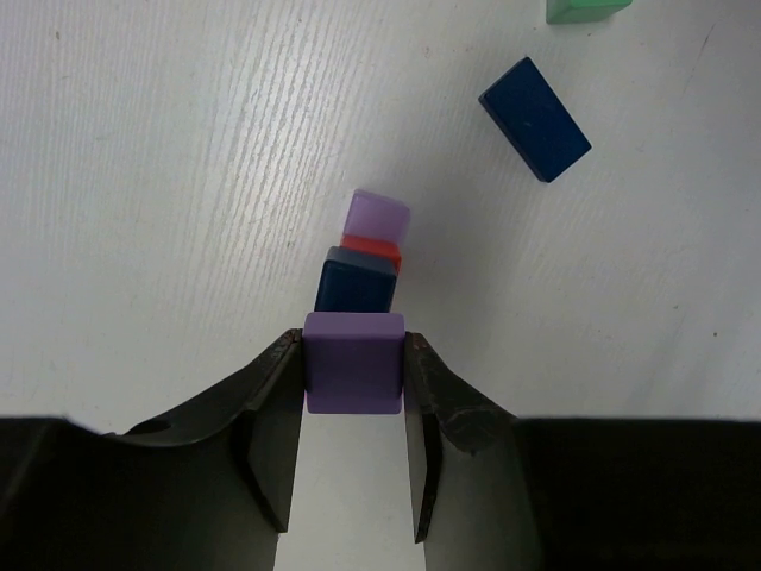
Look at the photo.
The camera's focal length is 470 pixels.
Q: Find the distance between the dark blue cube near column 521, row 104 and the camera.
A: 242 millimeters.
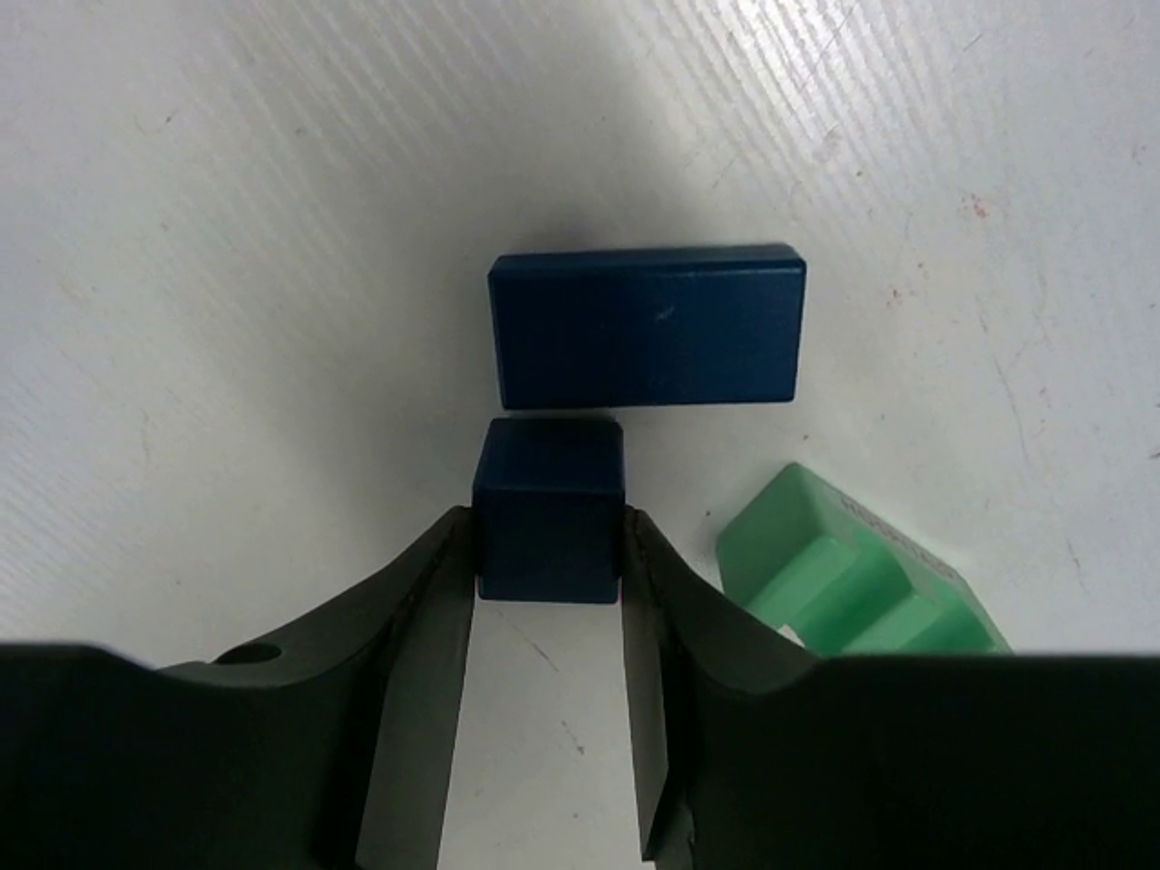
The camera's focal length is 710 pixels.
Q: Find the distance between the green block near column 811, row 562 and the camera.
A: 146 millimeters.
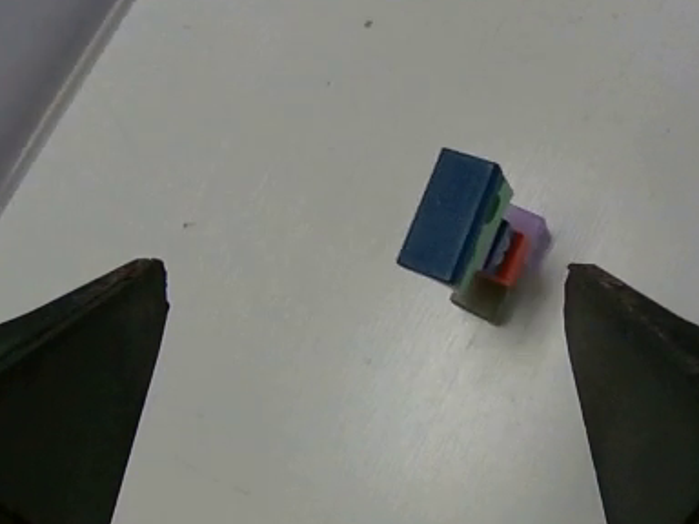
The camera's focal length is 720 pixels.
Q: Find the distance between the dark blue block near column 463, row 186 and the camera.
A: 332 millimeters.
